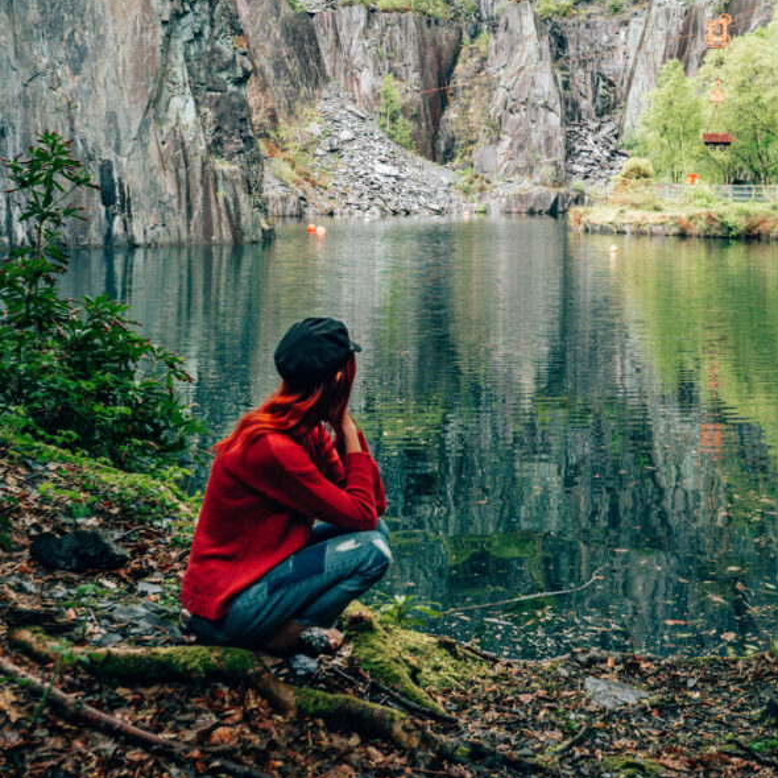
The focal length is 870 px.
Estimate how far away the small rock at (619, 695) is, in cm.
509.8
